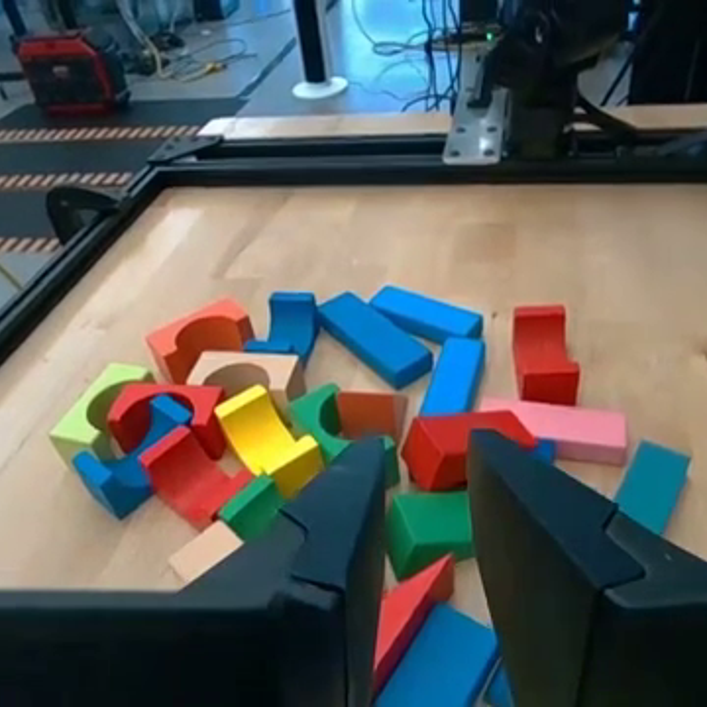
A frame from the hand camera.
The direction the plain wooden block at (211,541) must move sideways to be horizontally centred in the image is right.
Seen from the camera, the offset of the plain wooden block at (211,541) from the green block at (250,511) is 1.4 centimeters left, 0.9 centimeters down and 1.6 centimeters back.
